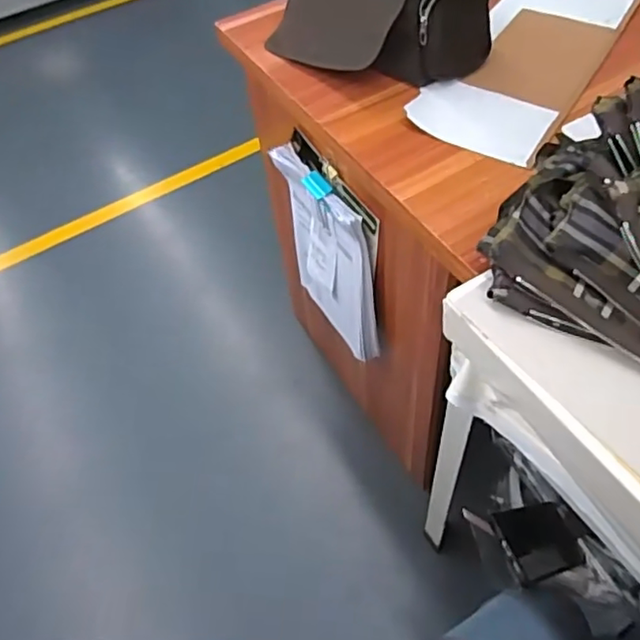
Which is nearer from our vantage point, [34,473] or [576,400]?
[576,400]

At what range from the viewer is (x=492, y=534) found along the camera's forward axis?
0.690 m

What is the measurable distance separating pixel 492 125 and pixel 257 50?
1.127 feet

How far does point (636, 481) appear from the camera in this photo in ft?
1.420

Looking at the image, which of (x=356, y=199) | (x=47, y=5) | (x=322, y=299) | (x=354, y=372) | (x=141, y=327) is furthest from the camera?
(x=47, y=5)

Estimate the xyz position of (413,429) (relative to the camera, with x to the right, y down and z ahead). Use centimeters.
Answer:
(16.1, 18.1, 104.1)

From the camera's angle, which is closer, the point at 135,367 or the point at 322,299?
the point at 322,299

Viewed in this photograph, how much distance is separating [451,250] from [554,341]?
0.419 ft

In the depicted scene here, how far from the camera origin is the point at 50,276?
187.8 centimetres

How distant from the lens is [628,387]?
47.3cm

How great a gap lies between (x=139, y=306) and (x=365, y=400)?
3.634 ft

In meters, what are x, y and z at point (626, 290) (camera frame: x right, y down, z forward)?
(0.244, -0.025, 0.466)

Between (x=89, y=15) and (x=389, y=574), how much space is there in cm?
240.8

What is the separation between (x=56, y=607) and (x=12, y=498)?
354 mm

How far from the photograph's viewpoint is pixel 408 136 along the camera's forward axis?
65.5 centimetres

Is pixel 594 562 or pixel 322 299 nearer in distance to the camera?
pixel 594 562

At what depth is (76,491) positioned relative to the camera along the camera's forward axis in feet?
6.584

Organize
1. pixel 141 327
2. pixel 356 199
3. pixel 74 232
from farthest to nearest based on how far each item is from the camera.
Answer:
pixel 141 327 > pixel 74 232 > pixel 356 199

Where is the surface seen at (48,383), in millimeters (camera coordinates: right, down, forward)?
(-869, 193, 1964)

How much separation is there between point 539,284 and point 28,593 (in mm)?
1973

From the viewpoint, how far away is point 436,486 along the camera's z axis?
921 mm

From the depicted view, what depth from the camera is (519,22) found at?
76.7 cm

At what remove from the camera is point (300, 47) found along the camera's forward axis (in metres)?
0.772
